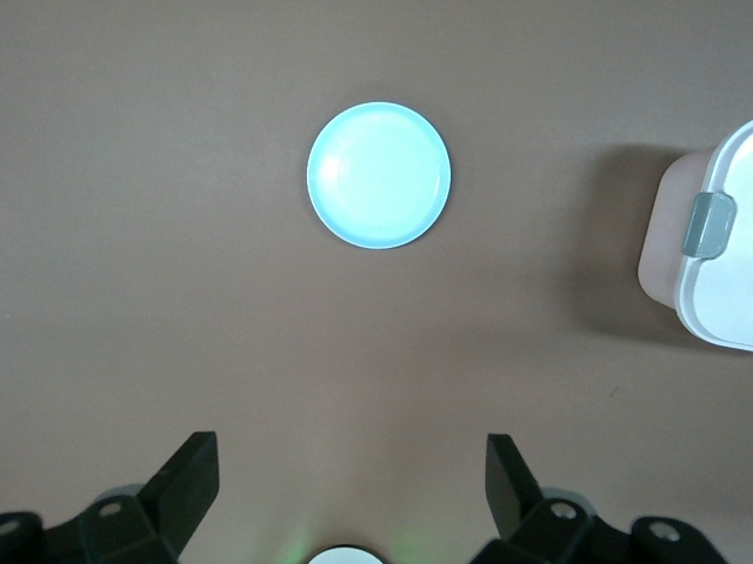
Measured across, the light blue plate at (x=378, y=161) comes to 185 mm.
